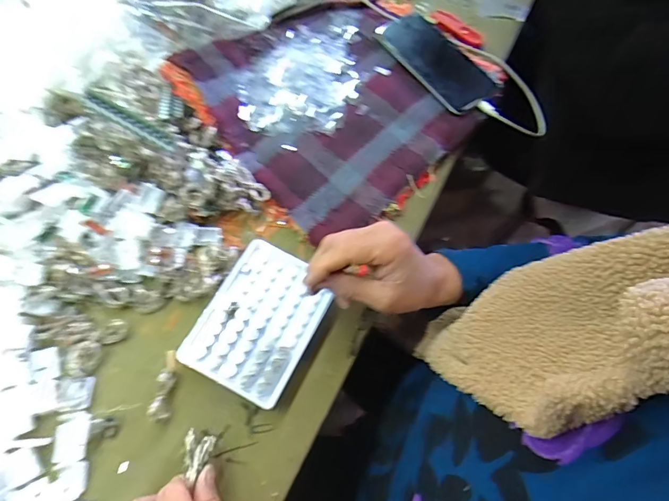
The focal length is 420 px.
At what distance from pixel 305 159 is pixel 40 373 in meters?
0.32

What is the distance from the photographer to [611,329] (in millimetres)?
256

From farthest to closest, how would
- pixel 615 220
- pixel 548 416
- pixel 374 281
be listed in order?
1. pixel 615 220
2. pixel 374 281
3. pixel 548 416

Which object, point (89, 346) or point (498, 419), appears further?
point (89, 346)

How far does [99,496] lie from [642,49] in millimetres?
753

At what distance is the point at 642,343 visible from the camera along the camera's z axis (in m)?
0.18

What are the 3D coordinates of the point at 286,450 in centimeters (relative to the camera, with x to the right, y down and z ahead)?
(-4.0, 16.8, 35.2)

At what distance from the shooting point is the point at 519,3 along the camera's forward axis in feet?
2.05

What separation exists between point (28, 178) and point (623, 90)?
0.72 metres

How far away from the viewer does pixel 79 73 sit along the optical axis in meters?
0.47

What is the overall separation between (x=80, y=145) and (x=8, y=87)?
0.13 m

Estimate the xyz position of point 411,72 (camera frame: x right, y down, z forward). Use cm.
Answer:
(9.5, -22.1, 51.8)

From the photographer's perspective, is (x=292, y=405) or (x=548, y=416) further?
(x=292, y=405)

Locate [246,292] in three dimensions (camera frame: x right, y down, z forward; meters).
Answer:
(-0.082, 0.039, 0.389)

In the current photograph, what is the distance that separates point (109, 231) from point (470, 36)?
51.4 cm

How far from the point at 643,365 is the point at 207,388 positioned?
1.050 ft

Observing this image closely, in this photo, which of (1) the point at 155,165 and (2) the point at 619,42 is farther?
(2) the point at 619,42

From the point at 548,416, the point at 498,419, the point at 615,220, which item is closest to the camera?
the point at 548,416

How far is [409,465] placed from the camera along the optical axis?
36.3 centimetres

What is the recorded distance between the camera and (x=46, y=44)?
18.83 inches

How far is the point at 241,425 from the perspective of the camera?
359 millimetres

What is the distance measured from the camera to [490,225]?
4.393 feet

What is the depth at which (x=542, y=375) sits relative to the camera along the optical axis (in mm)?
276
